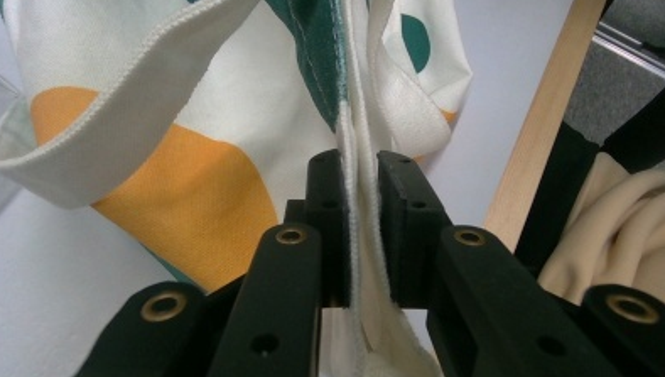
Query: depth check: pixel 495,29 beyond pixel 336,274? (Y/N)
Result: Y
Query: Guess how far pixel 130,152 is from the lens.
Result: Around 105 mm
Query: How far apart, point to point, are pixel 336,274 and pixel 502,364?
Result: Around 41 mm
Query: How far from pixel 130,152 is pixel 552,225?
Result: Around 329 mm
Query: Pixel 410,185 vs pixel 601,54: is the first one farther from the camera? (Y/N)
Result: N
